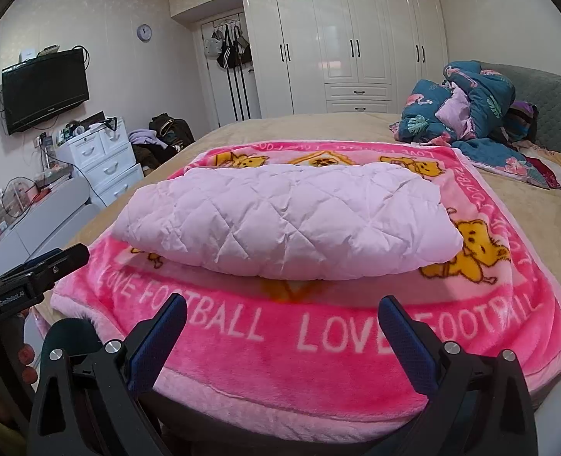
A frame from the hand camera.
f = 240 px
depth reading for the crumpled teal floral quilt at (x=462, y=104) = 758 mm
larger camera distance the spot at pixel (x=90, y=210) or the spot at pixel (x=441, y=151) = The spot at pixel (x=90, y=210)
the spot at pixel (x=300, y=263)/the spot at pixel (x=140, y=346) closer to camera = The spot at pixel (x=140, y=346)
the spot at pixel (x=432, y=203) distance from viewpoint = 264 mm
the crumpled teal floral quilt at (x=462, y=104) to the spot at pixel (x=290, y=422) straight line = 1296 mm
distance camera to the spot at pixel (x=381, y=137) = 1004 mm
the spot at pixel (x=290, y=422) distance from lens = 177 mm
